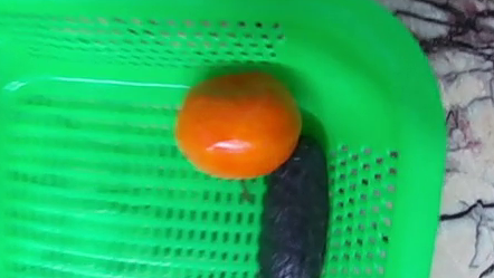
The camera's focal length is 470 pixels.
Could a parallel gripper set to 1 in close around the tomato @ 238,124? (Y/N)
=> N
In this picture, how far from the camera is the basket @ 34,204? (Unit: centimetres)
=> around 26.4 cm
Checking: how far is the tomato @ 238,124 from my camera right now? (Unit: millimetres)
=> around 216 mm
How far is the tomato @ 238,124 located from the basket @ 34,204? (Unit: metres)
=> around 0.137 m
